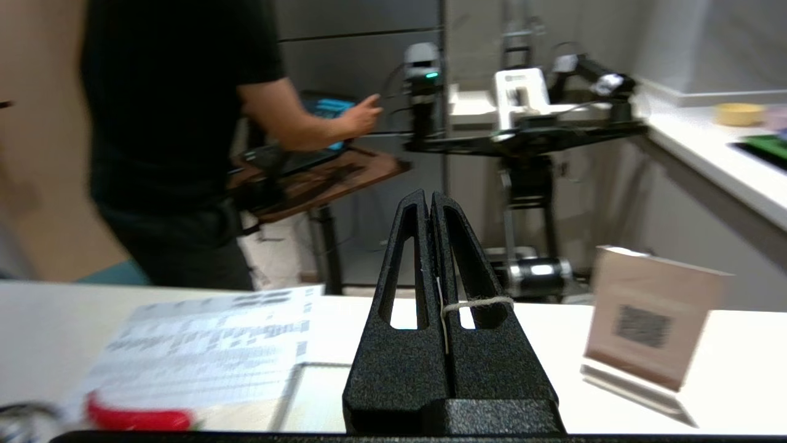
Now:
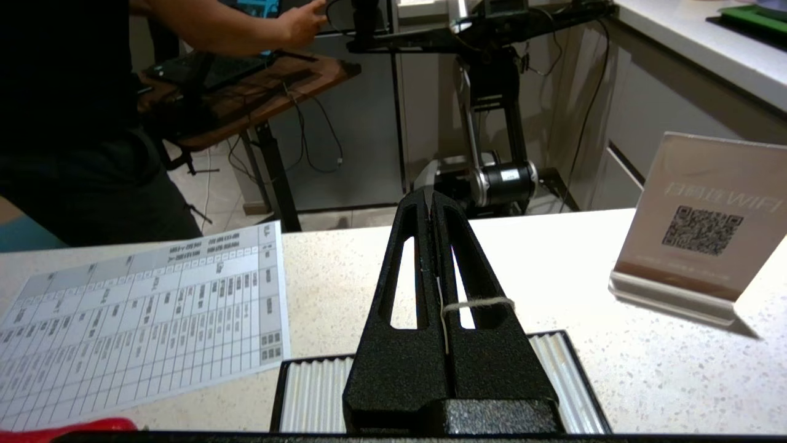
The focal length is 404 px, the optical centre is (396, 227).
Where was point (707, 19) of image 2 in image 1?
[733, 144]
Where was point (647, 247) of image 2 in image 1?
[606, 337]
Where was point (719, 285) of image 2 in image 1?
[663, 375]
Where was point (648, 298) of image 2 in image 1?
[608, 381]
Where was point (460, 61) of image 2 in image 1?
[503, 165]
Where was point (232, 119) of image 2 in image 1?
[300, 200]
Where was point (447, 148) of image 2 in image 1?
[490, 240]
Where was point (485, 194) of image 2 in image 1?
[517, 286]
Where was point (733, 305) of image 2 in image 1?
[675, 395]
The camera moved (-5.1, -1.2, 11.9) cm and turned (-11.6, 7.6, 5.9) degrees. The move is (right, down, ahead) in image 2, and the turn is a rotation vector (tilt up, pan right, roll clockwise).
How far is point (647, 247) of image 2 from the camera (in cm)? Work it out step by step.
Same point in image 1: (606, 337)
Lens distortion: small
Corrected for the turn = (606, 337) rotated by (11.6, -7.6, -5.9) degrees = (542, 231)
Disparity in x = 542 − 647 = -105 px
Pixels from centre = 542 − 396 = 146 px
Depth = (focal length × move right − pixels from centre × move ahead) / disparity = (404 × (-5.1) − 146 × 11.9) / (-105) = (-2060.4 − 1737.4) / (-105) = -3797.8 / (-105) = 36.2 cm
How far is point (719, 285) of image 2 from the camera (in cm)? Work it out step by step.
Same point in image 1: (663, 375)
Lens distortion: small
Corrected for the turn = (663, 375) rotated by (11.6, -7.6, -5.9) degrees = (591, 258)
Disparity in x = 591 − 719 = -128 px
Pixels from centre = 591 − 396 = 195 px
Depth = (focal length × move right − pixels from centre × move ahead) / disparity = (404 × (-5.1) − 195 × 11.9) / (-128) = (-2060.4 − 2320.5) / (-128) = -4380.9 / (-128) = 34.2 cm
